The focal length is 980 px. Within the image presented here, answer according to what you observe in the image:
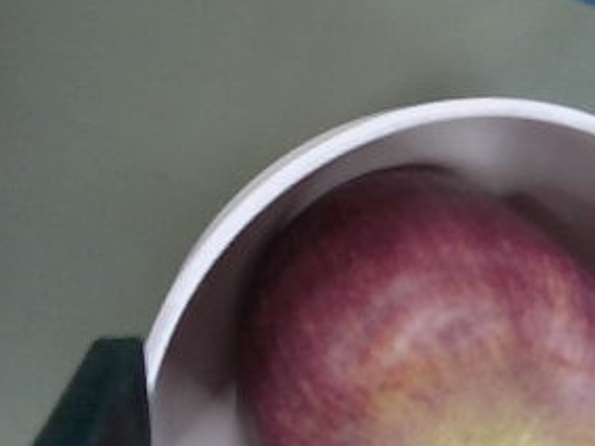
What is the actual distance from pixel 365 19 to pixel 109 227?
70 mm

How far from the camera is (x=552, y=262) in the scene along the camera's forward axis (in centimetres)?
17.5

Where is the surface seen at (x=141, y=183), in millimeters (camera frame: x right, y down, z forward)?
(-33, -9, 209)

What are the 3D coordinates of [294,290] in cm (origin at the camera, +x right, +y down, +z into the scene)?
(0.0, 1.2, 17.6)

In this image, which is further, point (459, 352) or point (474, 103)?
point (474, 103)

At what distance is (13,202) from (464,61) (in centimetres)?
10.0

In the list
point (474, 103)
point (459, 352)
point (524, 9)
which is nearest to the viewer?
point (459, 352)

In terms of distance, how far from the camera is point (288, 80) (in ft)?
0.682

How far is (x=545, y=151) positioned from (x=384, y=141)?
0.032 m

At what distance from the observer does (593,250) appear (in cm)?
20.2

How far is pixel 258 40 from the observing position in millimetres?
204

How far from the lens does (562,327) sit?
6.61 inches

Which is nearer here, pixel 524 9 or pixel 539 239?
pixel 539 239

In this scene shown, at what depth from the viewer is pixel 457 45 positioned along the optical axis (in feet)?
0.696

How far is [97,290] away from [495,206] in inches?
3.41

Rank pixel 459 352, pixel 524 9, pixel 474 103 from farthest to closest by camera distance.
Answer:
pixel 524 9 > pixel 474 103 > pixel 459 352

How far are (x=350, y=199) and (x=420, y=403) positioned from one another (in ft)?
0.136

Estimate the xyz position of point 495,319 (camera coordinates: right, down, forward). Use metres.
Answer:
(0.034, 0.016, 0.167)

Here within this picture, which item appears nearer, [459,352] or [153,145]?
[459,352]

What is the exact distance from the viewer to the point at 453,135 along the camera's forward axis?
0.646ft

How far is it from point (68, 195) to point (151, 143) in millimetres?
20

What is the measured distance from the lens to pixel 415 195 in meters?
0.183

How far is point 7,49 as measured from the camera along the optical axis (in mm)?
197
